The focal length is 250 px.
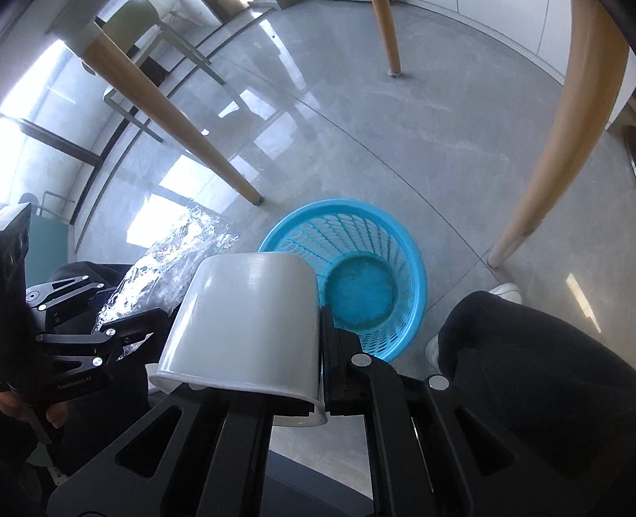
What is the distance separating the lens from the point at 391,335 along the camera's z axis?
386 millimetres

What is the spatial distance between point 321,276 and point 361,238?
15.7 centimetres

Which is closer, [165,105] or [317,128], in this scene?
[165,105]

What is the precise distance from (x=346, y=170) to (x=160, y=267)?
580mm

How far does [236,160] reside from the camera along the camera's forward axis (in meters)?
0.795

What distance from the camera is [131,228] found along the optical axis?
99.2cm

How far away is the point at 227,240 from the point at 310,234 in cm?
28.5

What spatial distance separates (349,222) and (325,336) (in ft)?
1.084

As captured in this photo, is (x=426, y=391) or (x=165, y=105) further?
(x=165, y=105)

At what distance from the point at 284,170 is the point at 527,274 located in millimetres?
718

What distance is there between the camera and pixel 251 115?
0.818 m

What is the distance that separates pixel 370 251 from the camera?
55.6 centimetres

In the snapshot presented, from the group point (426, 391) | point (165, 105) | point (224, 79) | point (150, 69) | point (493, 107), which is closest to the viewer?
point (426, 391)

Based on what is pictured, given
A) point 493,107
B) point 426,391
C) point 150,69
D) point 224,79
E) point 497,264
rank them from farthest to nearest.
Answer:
point 150,69, point 224,79, point 493,107, point 497,264, point 426,391

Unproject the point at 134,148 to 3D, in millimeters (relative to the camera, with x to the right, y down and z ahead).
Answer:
(-1180, -693, 1177)

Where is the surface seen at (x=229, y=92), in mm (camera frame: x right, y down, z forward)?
(-403, -751, 911)

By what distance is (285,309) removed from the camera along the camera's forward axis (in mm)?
90

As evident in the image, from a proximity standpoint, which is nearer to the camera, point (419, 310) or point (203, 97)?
point (419, 310)

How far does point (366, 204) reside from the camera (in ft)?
1.146

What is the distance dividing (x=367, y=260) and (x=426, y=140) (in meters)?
0.363

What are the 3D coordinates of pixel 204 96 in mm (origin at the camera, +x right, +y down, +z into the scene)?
(-572, -809, 982)

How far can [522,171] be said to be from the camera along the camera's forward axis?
466 mm

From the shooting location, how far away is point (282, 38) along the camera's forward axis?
2.910 ft
